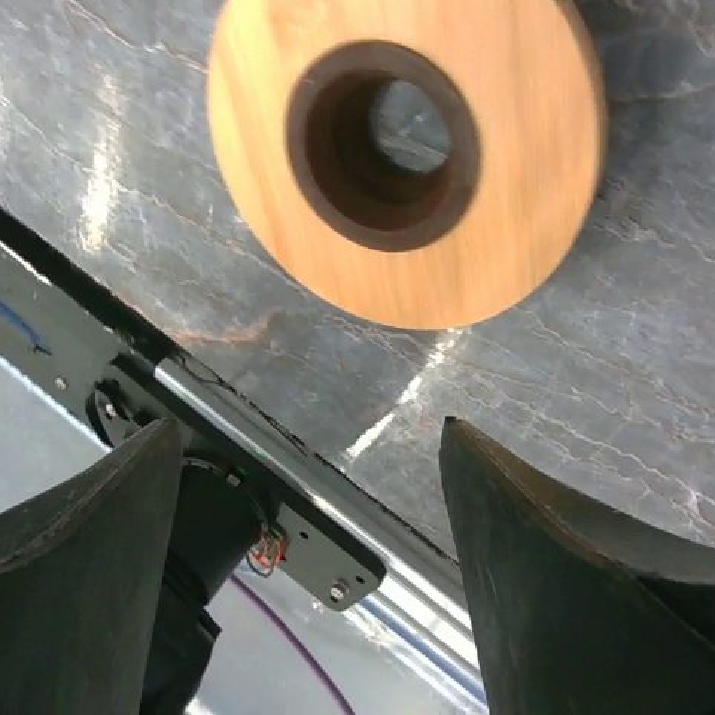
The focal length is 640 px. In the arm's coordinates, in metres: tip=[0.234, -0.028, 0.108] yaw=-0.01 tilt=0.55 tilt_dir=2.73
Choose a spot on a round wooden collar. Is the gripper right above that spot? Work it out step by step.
Round wooden collar: pixel (423, 249)
Going straight down, the gripper lands at: (428, 283)
Error right in the picture ≈ -0.003 m
Error up in the picture ≈ 0.011 m
Picture right, in the arm's axes = (cos(yaw), sin(yaw)) = (cos(-0.01), sin(-0.01)) = (1.000, -0.010)
Picture up, in the arm's axes = (-sin(yaw), cos(yaw)) = (0.010, 1.000)
Move = error right × picture right + error up × picture up = -0.003 × (1.000, -0.010) + 0.011 × (0.010, 1.000) = (-0.003, 0.011) m
Target = tip + move = (0.234, -0.028) + (-0.003, 0.011) = (0.231, -0.017) m
Distance to move = √((-0.003)² + 0.011²) = 0.011 m
Lined up (within 0.02 m)? 0.011 < 0.02, so yes
